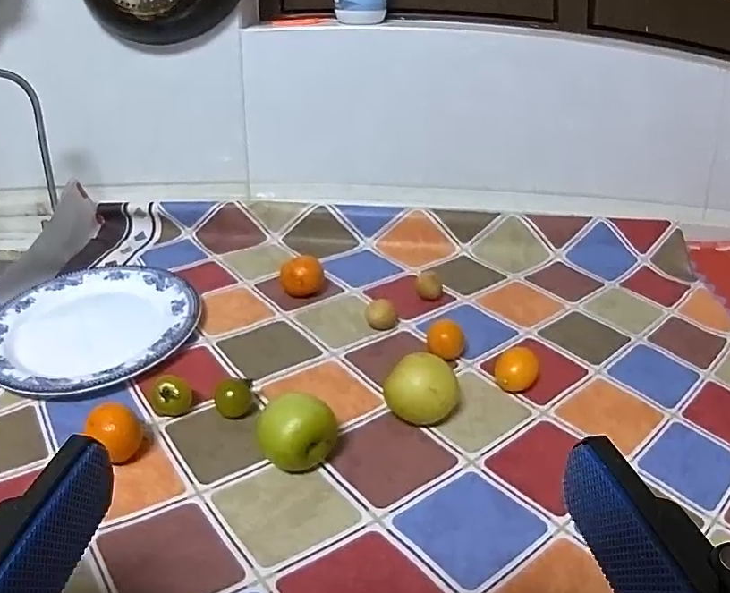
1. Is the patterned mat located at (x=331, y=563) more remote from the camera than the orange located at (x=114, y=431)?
No.
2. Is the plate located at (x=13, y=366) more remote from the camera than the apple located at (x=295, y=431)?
Yes.
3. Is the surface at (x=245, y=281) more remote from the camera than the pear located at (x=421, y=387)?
Yes.
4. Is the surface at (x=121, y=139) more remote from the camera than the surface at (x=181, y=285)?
Yes.
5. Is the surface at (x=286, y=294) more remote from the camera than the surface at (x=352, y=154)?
No.
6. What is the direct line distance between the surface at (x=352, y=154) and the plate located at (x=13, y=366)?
Roughly 42.8 centimetres.
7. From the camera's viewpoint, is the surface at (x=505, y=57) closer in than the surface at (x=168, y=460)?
No.
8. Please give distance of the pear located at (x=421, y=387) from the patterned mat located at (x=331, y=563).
Roughly 13.1 centimetres.
